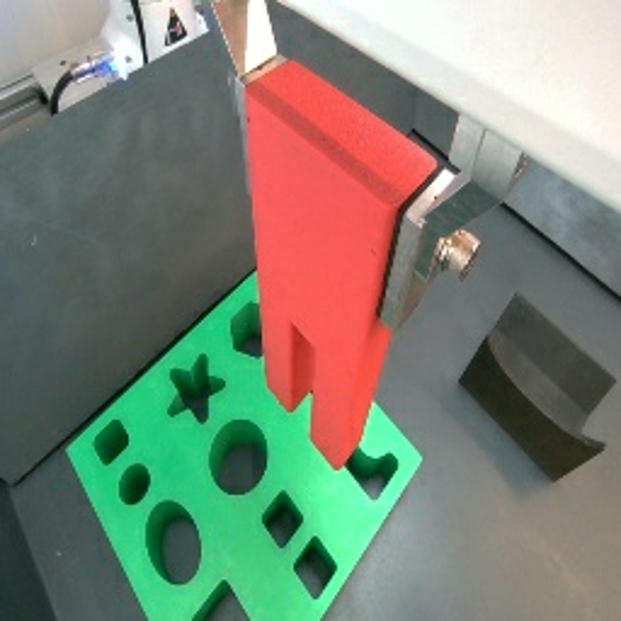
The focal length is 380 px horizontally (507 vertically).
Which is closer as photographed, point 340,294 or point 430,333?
point 340,294

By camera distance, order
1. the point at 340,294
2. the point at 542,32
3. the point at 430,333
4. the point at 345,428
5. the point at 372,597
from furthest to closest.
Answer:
1. the point at 430,333
2. the point at 372,597
3. the point at 345,428
4. the point at 340,294
5. the point at 542,32

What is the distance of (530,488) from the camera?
382 millimetres

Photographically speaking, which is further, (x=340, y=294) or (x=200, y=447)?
(x=200, y=447)

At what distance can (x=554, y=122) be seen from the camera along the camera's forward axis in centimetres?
6.3

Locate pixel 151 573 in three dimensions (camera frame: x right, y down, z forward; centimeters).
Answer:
(-11.9, 15.3, 29.5)

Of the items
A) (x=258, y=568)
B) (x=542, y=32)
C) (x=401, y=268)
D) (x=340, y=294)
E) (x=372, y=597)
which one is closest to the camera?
(x=542, y=32)

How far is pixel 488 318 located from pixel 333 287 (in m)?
0.394

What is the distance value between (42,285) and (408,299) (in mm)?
369

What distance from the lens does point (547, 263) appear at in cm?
51.1

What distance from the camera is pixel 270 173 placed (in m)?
0.140

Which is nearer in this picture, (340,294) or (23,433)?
(340,294)

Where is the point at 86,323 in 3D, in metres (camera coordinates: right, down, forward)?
(-0.223, 0.008, 0.387)

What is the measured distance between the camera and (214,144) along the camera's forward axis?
44.2 centimetres

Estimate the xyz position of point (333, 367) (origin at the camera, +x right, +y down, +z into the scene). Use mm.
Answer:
(14, 18, 170)

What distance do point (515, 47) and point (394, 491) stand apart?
0.307m

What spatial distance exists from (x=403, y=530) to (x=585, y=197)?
1.251ft

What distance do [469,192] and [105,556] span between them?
0.384m

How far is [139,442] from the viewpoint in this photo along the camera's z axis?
33.9 centimetres

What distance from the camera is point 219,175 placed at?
450 millimetres

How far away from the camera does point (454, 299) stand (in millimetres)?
480

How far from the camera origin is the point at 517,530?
0.365m

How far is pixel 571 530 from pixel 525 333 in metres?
0.159
